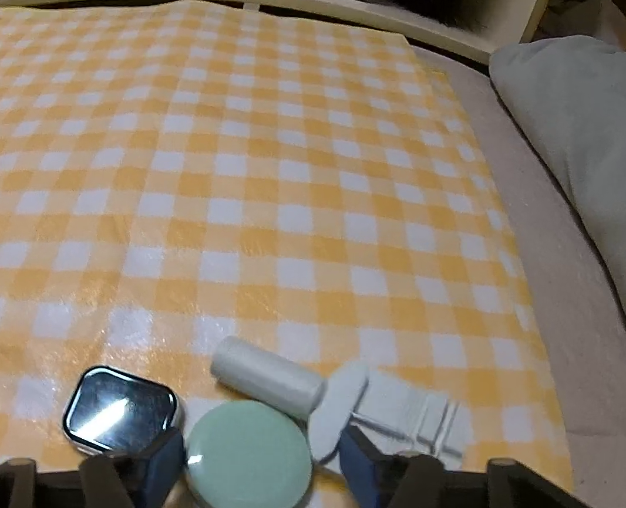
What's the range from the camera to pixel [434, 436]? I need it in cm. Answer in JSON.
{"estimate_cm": 14}
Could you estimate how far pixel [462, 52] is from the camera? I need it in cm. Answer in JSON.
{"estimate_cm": 50}
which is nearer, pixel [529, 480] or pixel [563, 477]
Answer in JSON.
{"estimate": "pixel [529, 480]"}
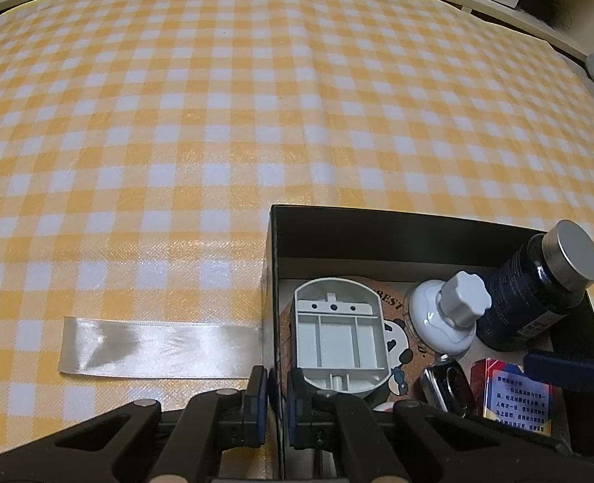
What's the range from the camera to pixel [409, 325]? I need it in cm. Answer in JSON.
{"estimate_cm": 22}
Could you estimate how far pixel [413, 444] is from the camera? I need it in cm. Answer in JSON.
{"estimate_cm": 7}
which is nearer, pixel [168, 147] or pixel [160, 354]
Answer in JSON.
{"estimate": "pixel [160, 354]"}
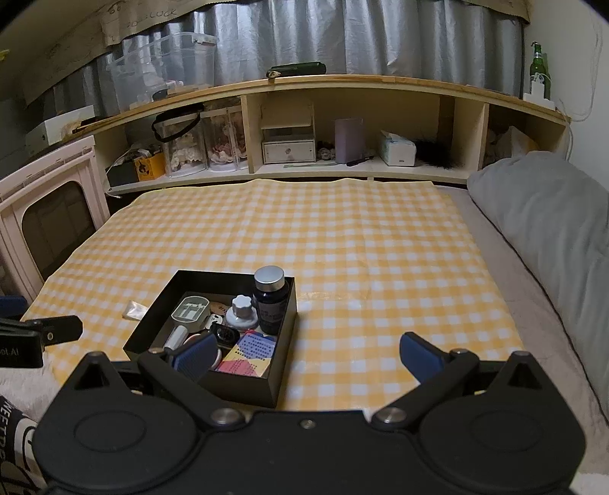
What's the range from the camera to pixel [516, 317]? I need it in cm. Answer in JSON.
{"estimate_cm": 38}
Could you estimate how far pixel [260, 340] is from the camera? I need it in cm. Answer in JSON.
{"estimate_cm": 37}
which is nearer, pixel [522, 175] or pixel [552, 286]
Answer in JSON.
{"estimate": "pixel [552, 286]"}
